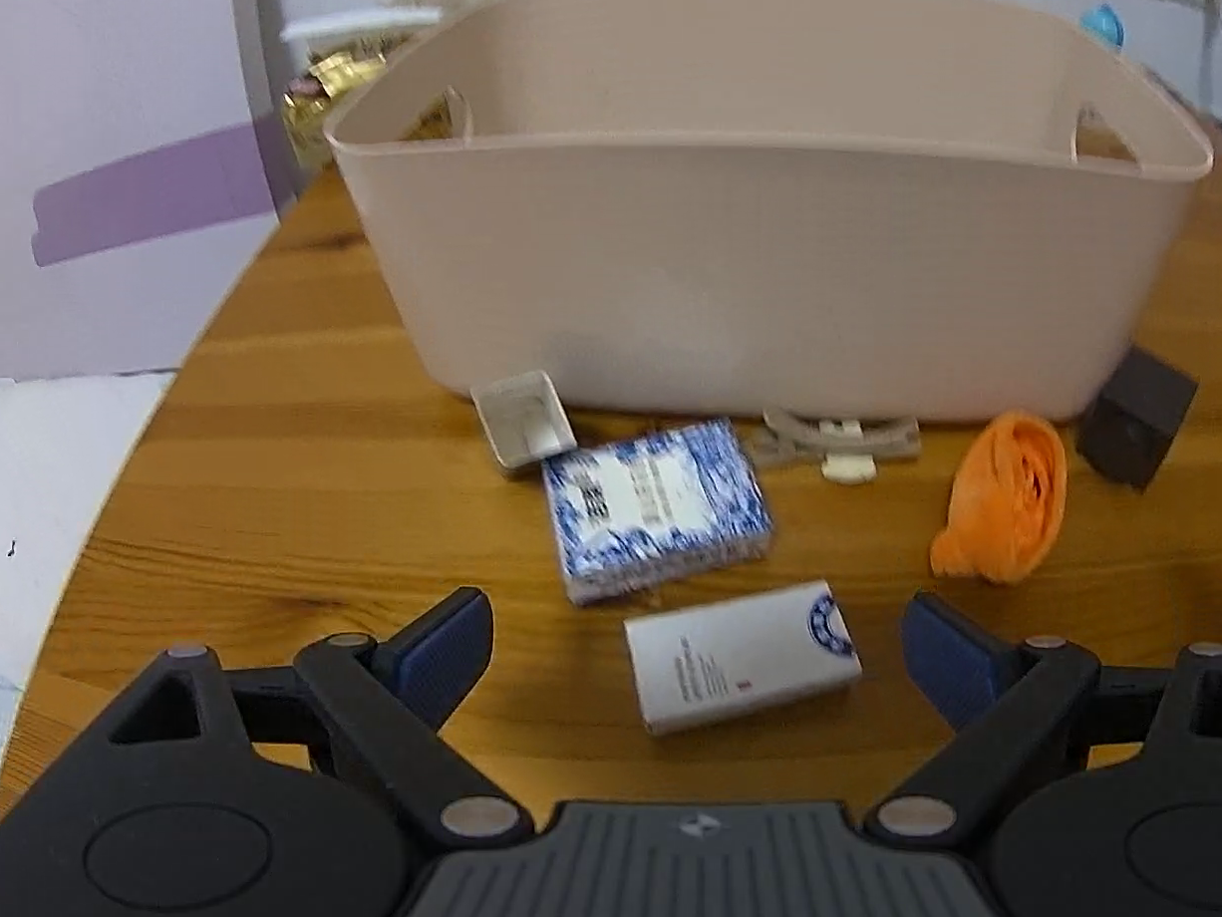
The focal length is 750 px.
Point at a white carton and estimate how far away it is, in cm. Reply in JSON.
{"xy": [745, 670], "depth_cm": 19.2}
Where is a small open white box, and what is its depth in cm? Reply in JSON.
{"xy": [525, 421], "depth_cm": 21.7}
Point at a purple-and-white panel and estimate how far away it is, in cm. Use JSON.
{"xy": [102, 102], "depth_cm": 49.8}
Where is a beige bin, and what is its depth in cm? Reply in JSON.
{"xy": [769, 241], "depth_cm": 20.2}
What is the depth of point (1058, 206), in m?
0.183
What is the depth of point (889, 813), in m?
0.060
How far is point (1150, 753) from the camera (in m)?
0.063
